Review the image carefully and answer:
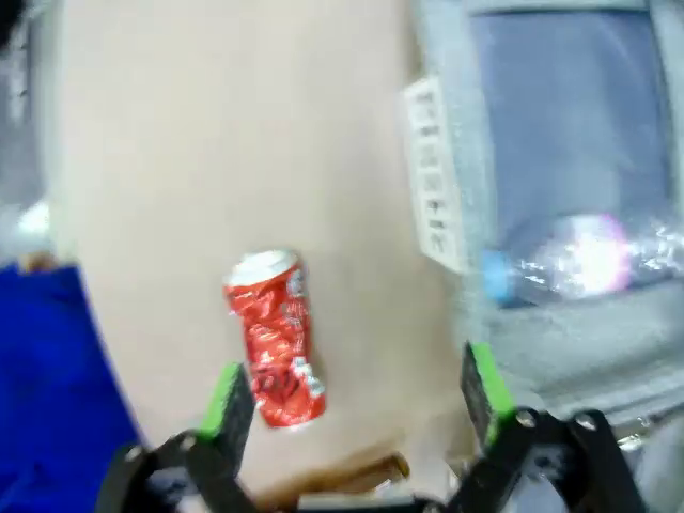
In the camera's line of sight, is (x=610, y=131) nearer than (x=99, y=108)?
Yes

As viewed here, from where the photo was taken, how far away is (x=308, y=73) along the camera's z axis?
0.25 metres

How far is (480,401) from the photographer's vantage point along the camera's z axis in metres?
0.11

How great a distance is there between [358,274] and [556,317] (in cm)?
14.9

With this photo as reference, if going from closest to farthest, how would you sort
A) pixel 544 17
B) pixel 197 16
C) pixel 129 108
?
pixel 544 17
pixel 197 16
pixel 129 108

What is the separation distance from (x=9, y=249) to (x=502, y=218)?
7.462ft

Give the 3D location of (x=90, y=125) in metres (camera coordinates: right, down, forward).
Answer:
(-0.225, -0.123, 0.281)

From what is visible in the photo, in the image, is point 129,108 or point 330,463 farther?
point 330,463

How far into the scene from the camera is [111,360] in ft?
1.12

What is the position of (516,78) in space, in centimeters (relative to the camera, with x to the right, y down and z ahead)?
(11.9, -12.5, 22.5)

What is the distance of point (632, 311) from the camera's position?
0.23 meters

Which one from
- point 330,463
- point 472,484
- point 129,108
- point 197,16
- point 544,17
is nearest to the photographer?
point 472,484

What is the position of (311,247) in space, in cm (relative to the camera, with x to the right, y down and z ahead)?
(-2.2, -1.1, 28.1)

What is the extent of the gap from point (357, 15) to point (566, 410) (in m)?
0.29

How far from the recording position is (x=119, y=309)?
320 millimetres

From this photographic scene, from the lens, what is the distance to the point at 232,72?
25.6 cm

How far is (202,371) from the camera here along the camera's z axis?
0.32 metres

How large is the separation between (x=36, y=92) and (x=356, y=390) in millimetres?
1973

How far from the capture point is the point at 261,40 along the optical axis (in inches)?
9.75

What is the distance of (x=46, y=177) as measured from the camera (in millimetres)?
1376

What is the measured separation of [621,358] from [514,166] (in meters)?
0.16

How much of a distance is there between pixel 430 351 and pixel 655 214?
214 mm

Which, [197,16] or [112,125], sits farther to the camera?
[112,125]
